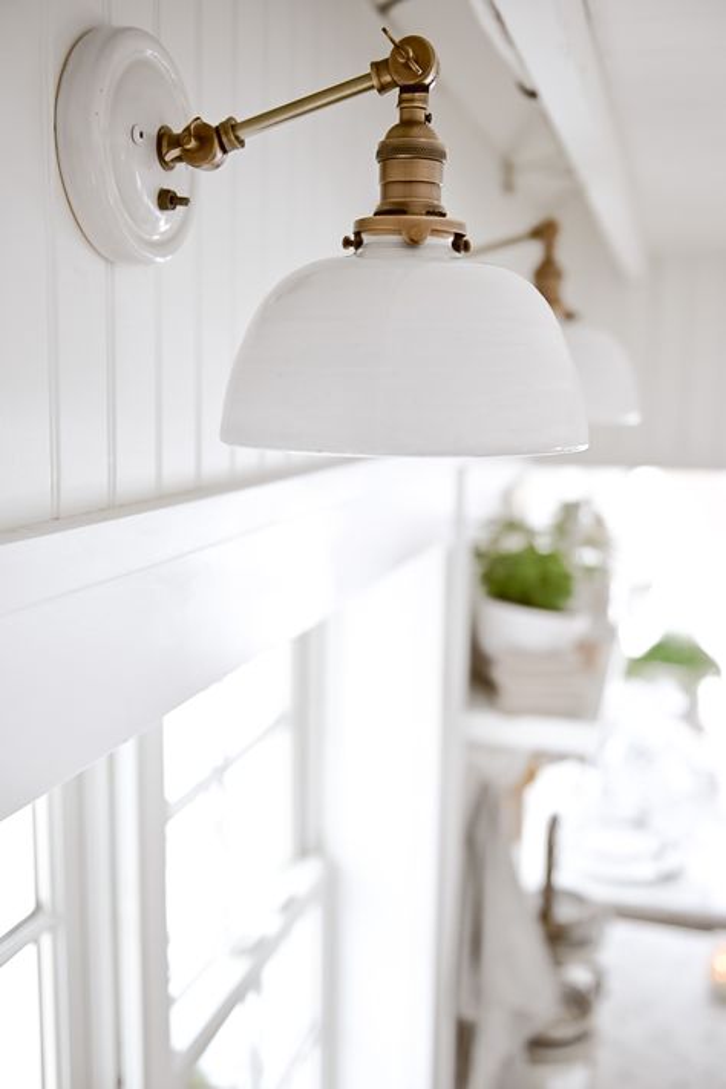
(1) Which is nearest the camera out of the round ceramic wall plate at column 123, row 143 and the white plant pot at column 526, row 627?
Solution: the round ceramic wall plate
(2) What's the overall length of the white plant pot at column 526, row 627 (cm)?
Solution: 15.3 centimeters
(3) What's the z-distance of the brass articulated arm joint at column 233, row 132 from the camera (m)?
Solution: 0.913 meters
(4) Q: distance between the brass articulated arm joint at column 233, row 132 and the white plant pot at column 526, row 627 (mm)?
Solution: 1372 millimeters
